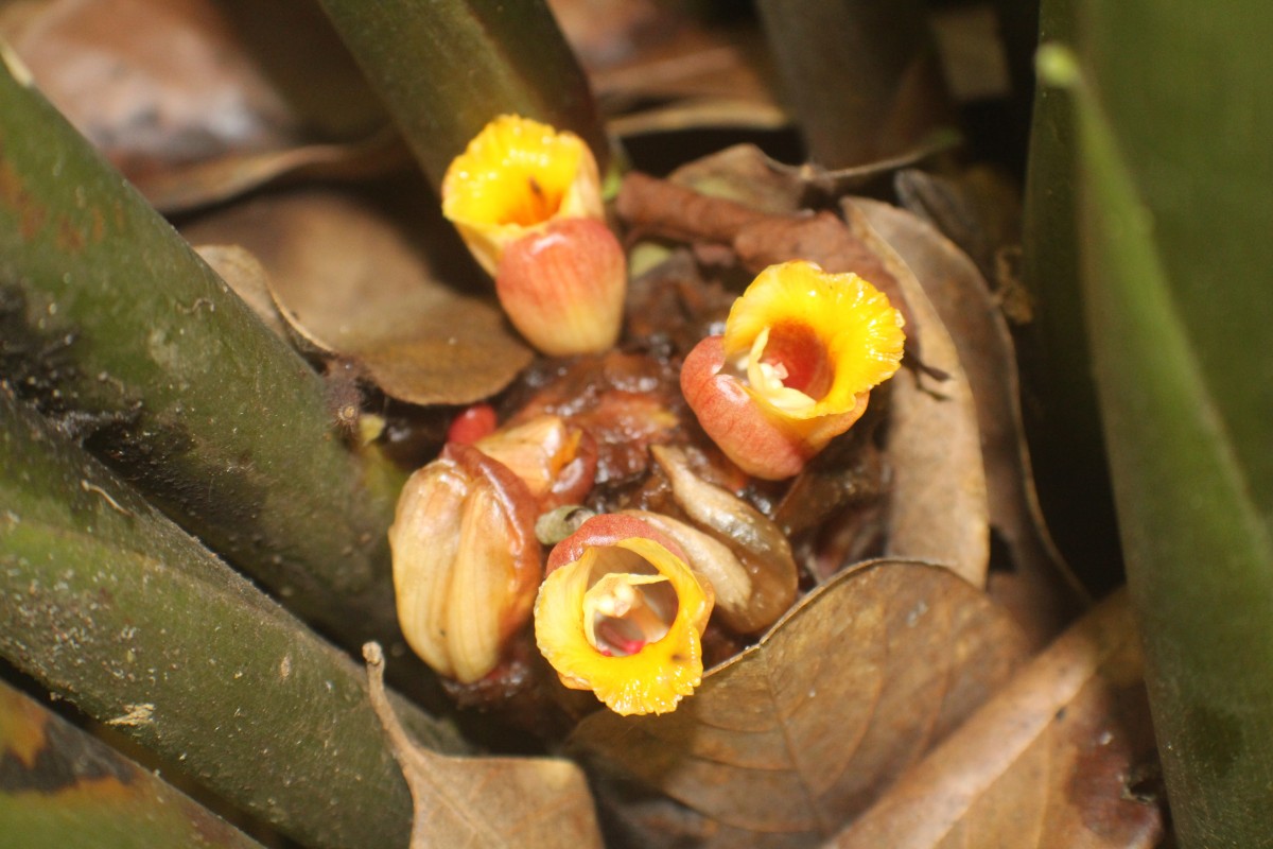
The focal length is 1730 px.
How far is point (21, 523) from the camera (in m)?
0.156
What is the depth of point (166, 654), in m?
0.168
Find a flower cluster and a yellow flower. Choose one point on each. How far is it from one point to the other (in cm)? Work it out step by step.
Flower cluster: at (547, 457), depth ≈ 20.0 cm
Yellow flower: at (541, 235), depth ≈ 20.7 cm
Difference across the image ≈ 2.7 cm
Depth difference = 20.7 − 20.0 = 0.7 cm
Distance = √(difference across the image² + depth difference²) = √(2.7² + 0.7²) = 2.8 cm
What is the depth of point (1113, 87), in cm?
13.5
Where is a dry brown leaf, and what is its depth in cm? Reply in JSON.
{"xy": [992, 402], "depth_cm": 21.9}
